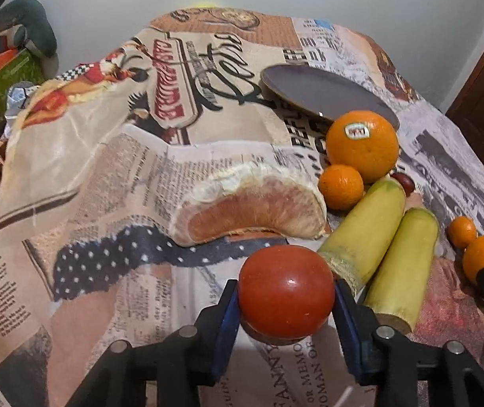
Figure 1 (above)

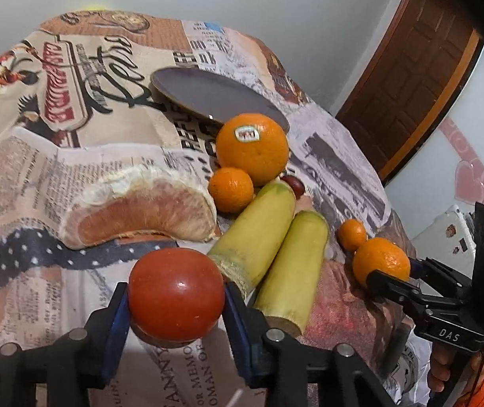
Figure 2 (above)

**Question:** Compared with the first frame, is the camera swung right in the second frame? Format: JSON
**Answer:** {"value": "yes"}

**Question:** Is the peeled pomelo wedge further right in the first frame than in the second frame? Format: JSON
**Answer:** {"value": "yes"}

